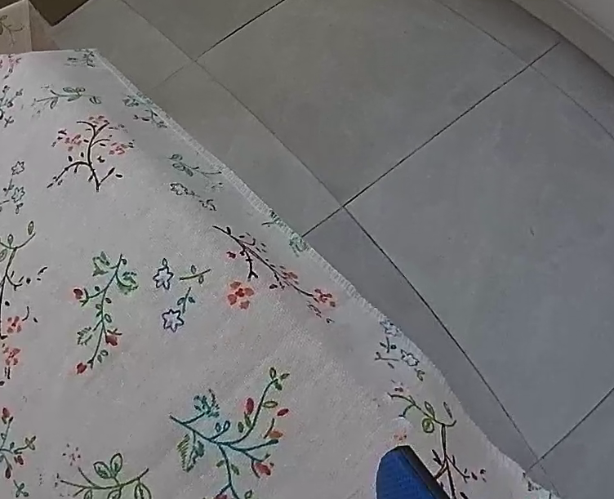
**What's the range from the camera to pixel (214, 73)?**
59.8 cm

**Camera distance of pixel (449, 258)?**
45.4 cm

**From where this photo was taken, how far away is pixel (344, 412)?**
16.7 cm

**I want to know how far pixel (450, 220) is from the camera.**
46.9 cm

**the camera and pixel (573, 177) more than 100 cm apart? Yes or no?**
no

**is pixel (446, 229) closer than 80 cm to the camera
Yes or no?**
yes

